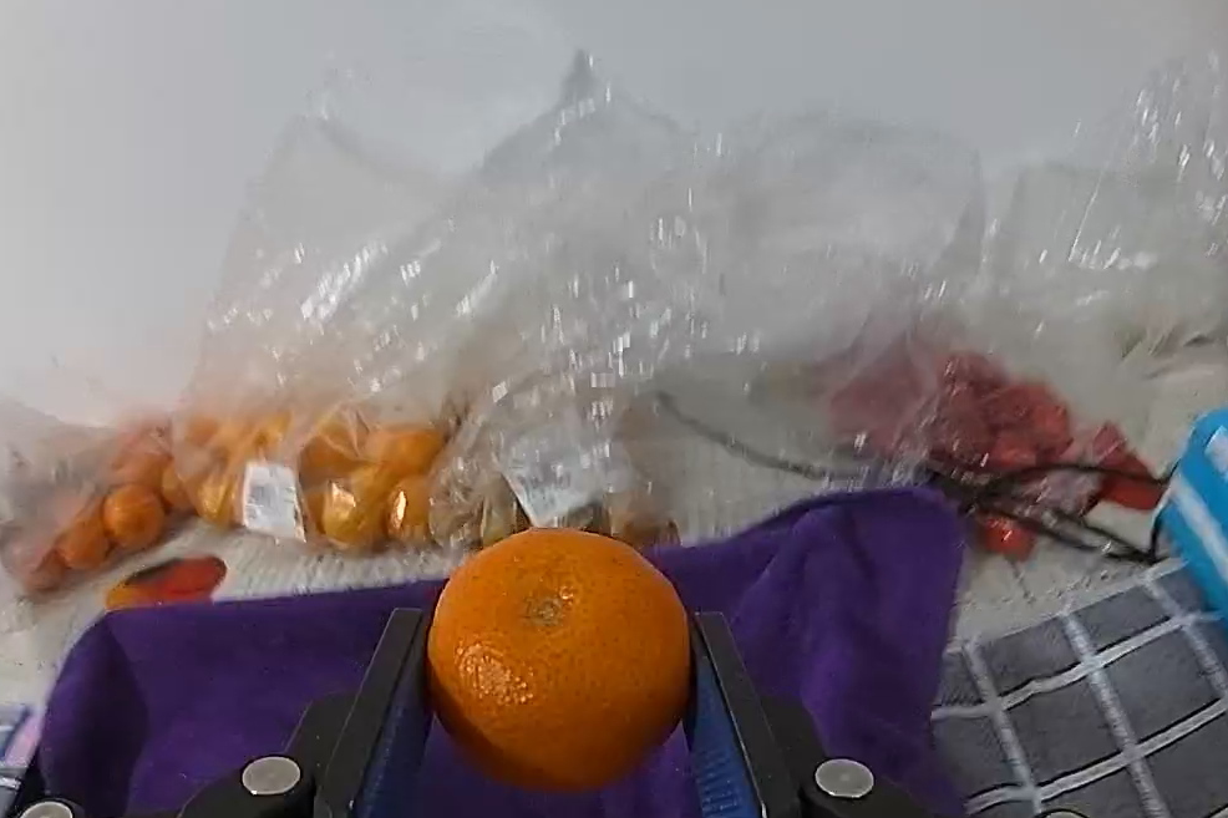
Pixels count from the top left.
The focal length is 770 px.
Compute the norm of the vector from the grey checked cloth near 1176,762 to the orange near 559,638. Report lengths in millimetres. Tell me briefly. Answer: Around 230 mm.
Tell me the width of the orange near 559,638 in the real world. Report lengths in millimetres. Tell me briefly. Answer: 37 mm, roughly.
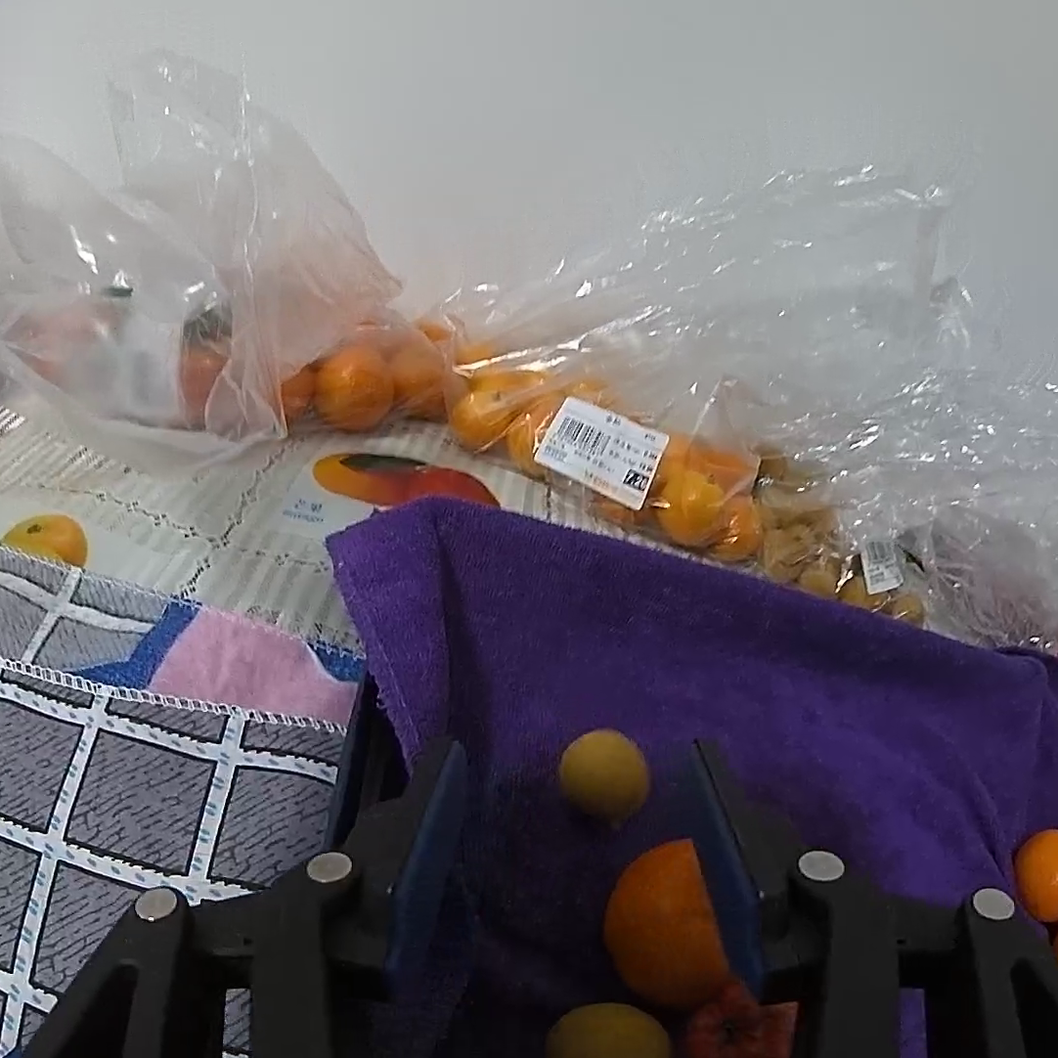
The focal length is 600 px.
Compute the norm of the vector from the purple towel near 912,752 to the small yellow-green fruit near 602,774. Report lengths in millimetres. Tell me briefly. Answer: Around 158 mm.
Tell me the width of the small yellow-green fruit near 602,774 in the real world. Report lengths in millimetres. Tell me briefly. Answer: 25 mm, roughly.
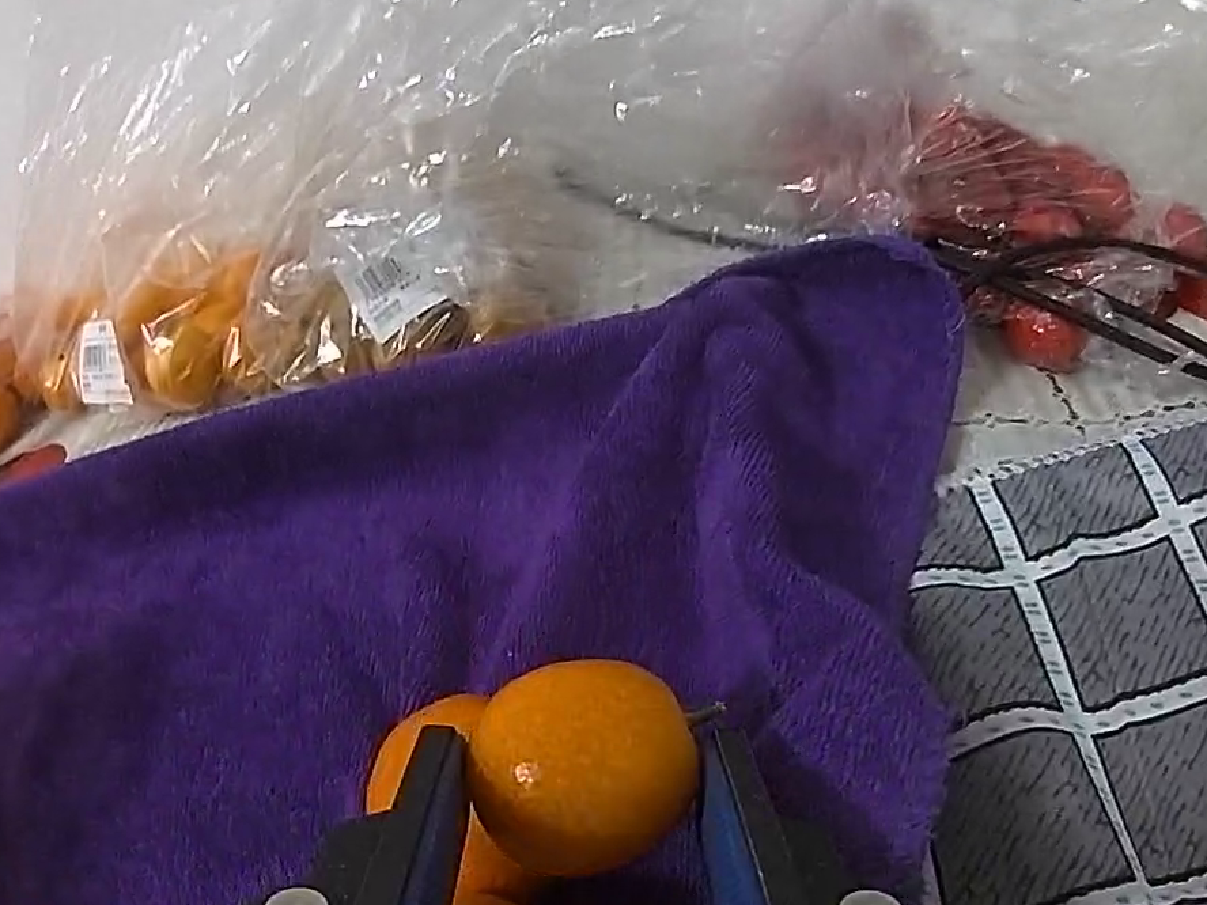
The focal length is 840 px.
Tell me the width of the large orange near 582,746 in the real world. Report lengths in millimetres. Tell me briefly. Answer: 31 mm, roughly.
